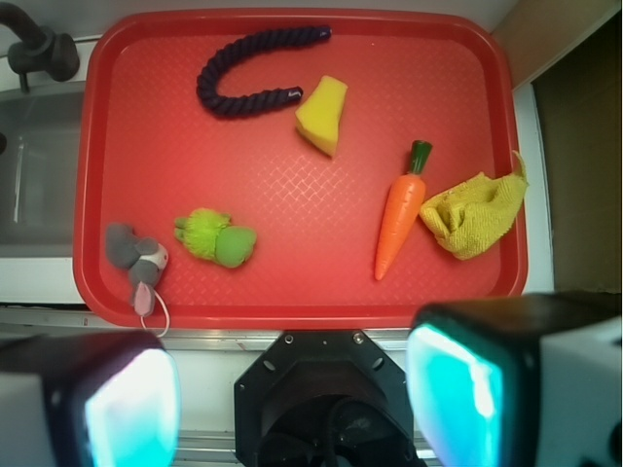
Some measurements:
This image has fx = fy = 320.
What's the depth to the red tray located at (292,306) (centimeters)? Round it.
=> 29 centimeters
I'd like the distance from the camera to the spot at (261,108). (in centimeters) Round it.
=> 29 centimeters
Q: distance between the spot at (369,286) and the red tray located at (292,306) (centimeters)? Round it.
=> 7 centimeters
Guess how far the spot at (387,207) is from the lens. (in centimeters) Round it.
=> 28 centimeters
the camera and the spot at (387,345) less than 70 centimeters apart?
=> Yes
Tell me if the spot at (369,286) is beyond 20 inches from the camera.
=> No
